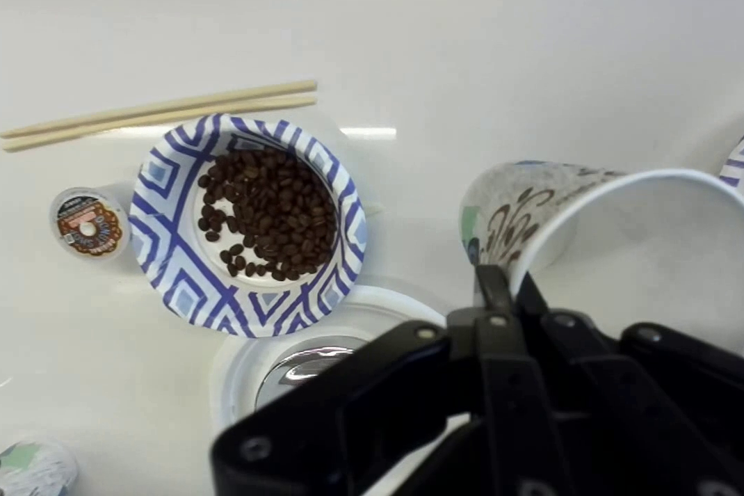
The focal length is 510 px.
Between saying the paper cup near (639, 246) is on the photo's right and saying it is on the photo's left, which is accurate, the second or the first?
Answer: the first
If the camera had to face away from the paper cup, which way would it rotate, right or left?
Answer: left
